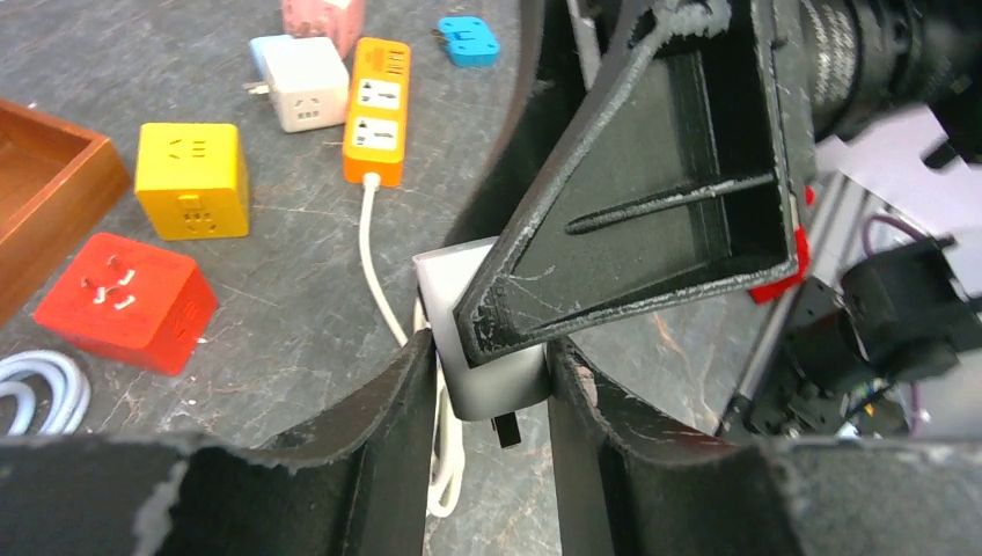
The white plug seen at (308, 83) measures 6.5 cm across.
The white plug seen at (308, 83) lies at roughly 40.4 cm from the camera.
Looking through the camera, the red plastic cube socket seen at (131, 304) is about 27.8 cm away.
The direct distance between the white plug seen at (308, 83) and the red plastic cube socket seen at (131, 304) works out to 22.0 cm.
